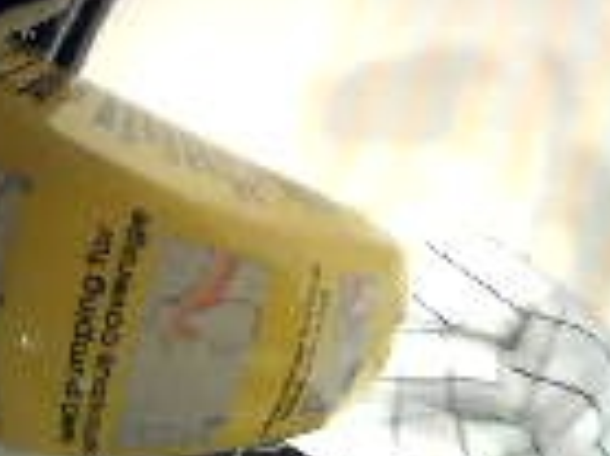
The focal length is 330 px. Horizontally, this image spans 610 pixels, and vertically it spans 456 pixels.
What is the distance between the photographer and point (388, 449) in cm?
34.7

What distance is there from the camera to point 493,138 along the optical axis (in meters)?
0.325

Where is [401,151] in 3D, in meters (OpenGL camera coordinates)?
(0.113, 0.094, -0.384)

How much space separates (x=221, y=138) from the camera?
0.555 meters

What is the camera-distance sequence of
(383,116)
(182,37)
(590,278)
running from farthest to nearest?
(182,37) > (383,116) > (590,278)

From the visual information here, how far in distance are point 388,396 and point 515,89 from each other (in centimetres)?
39.2

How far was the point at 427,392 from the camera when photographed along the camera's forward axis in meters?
0.291

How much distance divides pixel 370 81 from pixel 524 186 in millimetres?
243

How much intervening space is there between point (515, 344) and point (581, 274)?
10.9 centimetres

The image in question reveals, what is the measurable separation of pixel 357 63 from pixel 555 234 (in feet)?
1.118

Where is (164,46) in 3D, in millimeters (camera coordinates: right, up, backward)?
(-356, 418, -729)

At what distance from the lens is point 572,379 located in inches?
7.51

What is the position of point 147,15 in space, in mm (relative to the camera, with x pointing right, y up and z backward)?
(-490, 586, -838)

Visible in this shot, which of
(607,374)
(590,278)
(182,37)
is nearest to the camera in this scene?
(607,374)

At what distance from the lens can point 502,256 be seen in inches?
11.99

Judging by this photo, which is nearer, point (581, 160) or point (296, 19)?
point (581, 160)

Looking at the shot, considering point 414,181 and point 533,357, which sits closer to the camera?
point 533,357

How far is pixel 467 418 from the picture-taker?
0.775 ft

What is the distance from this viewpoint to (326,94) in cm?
45.2

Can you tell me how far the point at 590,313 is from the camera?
253 millimetres

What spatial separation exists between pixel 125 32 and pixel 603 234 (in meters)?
1.240

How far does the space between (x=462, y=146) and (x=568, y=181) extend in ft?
0.414

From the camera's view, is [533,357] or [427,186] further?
[427,186]
